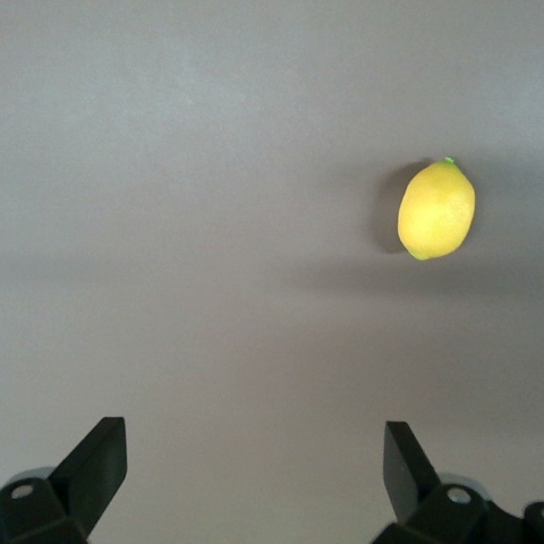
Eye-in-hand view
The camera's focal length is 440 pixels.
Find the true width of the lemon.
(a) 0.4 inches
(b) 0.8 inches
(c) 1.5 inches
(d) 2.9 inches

(d)

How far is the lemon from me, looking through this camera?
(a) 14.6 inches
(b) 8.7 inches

(a)

